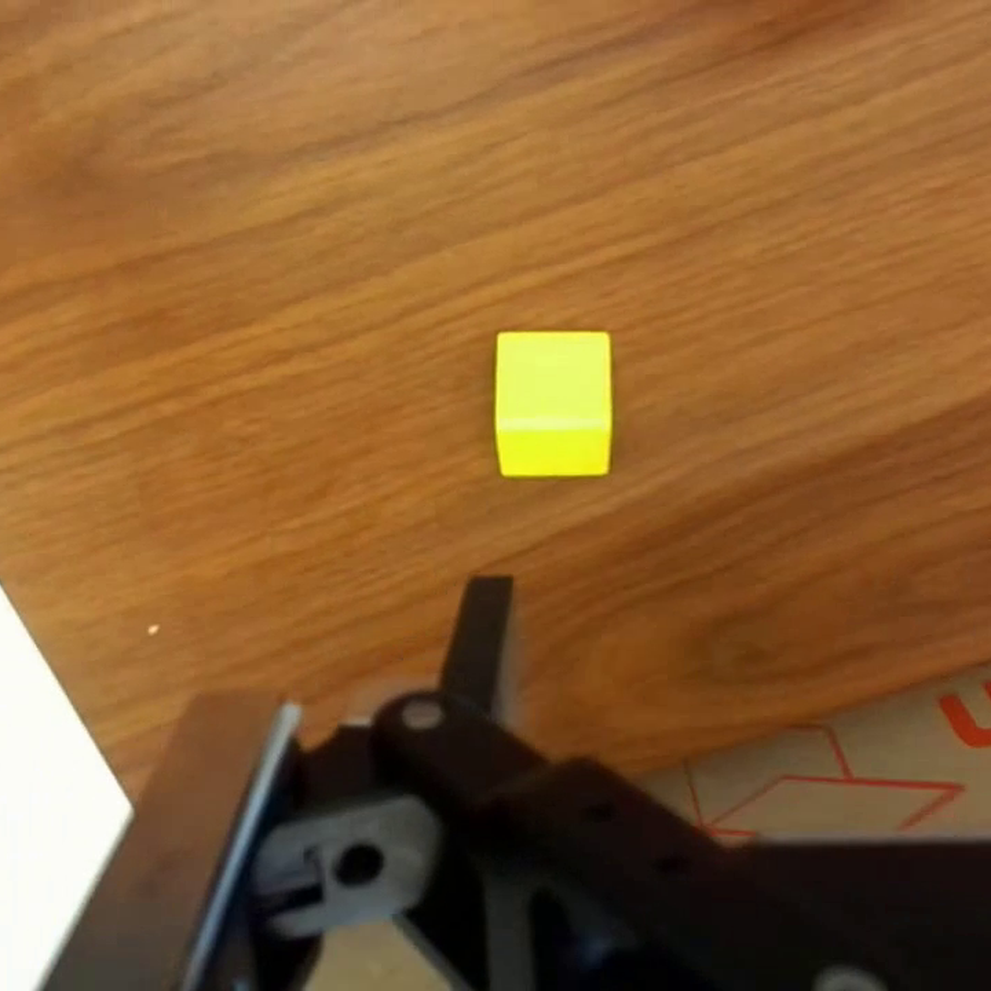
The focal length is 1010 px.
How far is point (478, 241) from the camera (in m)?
0.255
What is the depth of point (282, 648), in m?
0.290
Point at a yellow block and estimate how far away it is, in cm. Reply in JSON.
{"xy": [552, 362], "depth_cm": 25.4}
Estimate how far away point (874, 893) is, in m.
0.089
